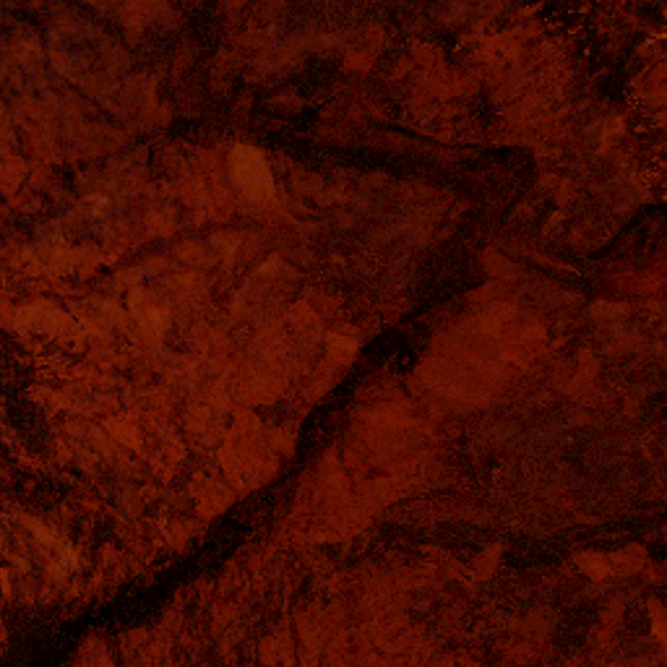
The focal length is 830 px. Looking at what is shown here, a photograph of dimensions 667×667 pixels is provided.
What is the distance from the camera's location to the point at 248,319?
6.03 feet

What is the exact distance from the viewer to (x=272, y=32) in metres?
1.97

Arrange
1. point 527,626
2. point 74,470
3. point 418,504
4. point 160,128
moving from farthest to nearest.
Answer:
1. point 160,128
2. point 74,470
3. point 418,504
4. point 527,626

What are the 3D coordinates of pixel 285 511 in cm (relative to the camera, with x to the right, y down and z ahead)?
(-10, 38, 172)

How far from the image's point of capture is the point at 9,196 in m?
2.08

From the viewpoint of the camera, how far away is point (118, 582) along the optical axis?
1.72m

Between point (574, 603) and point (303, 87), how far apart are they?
120 cm

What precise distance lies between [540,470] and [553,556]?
164 millimetres

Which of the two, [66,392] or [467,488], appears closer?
[467,488]

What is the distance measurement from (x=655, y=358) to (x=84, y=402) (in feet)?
3.93

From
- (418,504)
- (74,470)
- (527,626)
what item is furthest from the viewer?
(74,470)

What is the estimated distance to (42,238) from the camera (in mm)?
2043

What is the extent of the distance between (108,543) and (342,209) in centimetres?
87

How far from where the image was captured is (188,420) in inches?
71.6

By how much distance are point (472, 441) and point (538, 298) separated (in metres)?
0.29

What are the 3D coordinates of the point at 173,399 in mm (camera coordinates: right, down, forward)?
(-358, 155, 1841)

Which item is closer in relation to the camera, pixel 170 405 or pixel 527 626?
pixel 527 626

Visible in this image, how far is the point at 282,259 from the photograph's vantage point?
6.02ft

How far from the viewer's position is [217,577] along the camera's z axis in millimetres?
1700

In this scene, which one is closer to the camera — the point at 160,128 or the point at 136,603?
the point at 136,603

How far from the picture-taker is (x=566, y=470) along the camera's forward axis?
157cm

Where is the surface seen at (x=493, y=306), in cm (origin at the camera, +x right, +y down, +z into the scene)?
(30, -4, 167)

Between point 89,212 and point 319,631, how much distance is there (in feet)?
3.67
